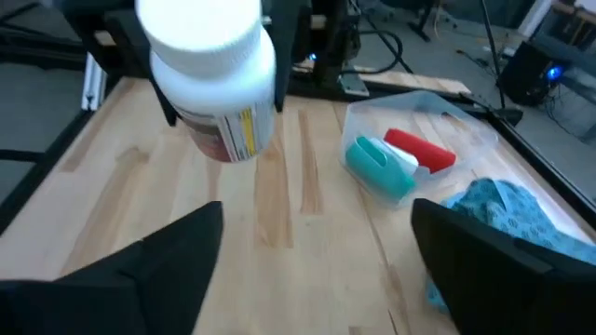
> gripper-frame offset to the white pill bottle at <211, 56>? Reply in plain English.
Move 45 mm left, 54 mm up and 33 mm forward.
> Fingertips to the blue cloth at <491, 209>, what's the distance? Reply in plain English.
Around 246 mm to the blue cloth at <491, 209>.
